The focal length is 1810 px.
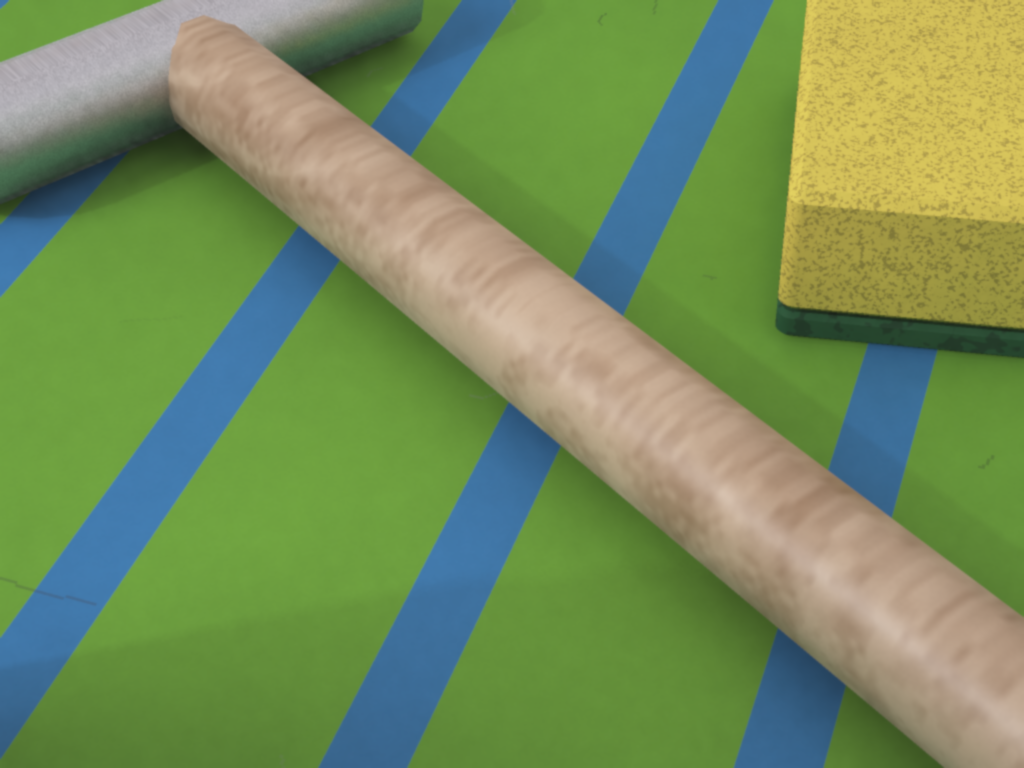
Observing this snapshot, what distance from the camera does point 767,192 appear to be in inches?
15.05

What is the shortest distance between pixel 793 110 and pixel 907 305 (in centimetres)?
8.3

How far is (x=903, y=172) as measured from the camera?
12.96 inches

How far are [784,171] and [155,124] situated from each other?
13.5cm

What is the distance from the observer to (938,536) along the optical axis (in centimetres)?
30.8

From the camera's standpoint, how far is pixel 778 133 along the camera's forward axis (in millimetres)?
398

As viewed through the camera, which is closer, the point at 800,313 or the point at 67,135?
the point at 800,313

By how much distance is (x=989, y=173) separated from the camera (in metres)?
0.328

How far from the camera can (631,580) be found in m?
0.302

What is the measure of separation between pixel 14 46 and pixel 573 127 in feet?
0.450

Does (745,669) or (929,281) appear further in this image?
(929,281)

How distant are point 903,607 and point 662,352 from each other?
0.066 meters

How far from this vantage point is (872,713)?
0.281 meters

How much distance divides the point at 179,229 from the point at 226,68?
3.5 cm

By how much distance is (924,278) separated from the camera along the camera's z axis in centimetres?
33.2

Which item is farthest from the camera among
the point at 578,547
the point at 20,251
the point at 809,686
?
the point at 20,251

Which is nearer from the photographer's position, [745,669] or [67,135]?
[745,669]

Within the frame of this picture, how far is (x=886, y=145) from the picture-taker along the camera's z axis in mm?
336

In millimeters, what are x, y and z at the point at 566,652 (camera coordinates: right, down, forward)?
(9, 43, 291)

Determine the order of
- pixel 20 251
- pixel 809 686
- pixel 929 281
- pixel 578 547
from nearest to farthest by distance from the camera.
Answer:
pixel 809 686 → pixel 578 547 → pixel 929 281 → pixel 20 251

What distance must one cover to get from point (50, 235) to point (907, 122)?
0.573 ft

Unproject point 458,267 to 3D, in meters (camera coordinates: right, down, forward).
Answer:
(-0.010, -0.021, 0.327)

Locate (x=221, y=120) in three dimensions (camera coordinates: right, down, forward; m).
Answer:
(-0.060, -0.054, 0.372)
